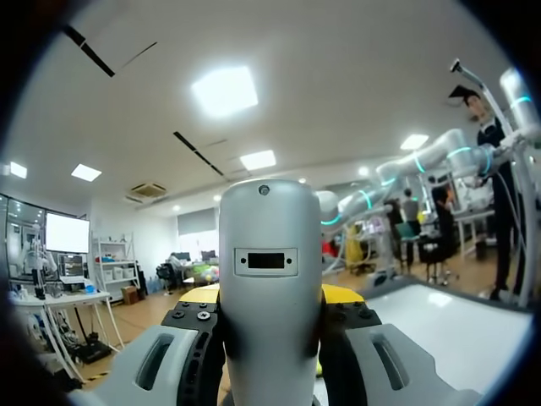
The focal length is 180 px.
> Give an estimate of the distance between the probe at pixel (270, 280) and point (278, 260).
0.01 metres.
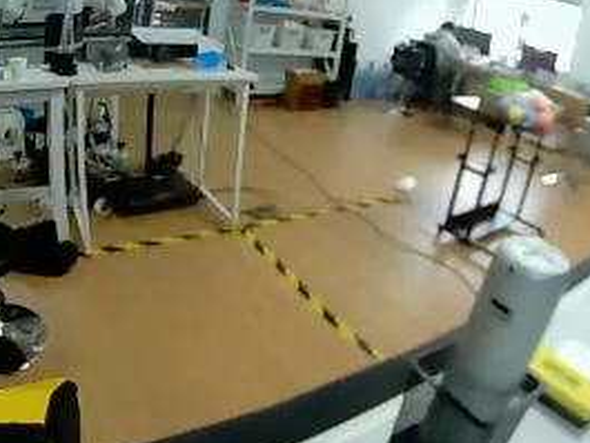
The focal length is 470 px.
> Give an estimate of the distance between the probe at pixel (508, 328) and point (21, 330).
A: 0.57 metres B: 0.95 metres C: 2.61 metres D: 1.57 metres
D
